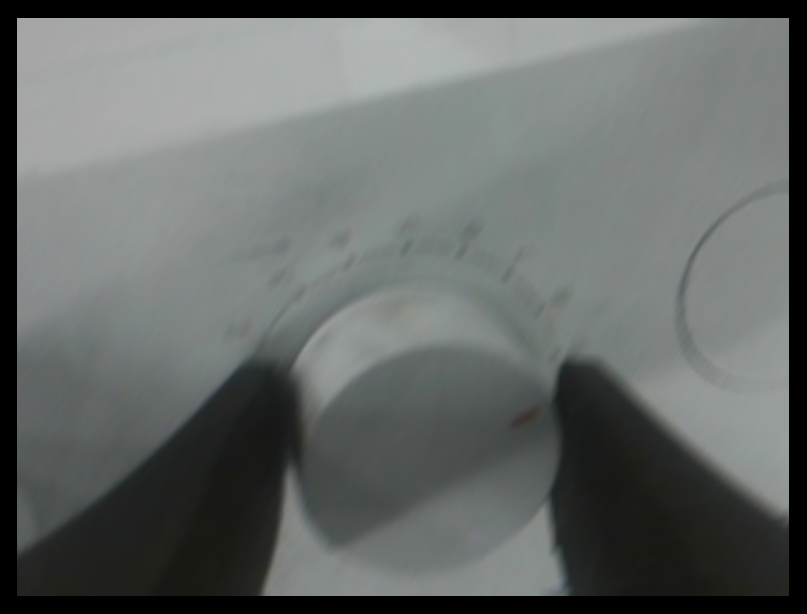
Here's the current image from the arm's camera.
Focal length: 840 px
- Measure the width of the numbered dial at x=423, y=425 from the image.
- Around 1.3 inches.
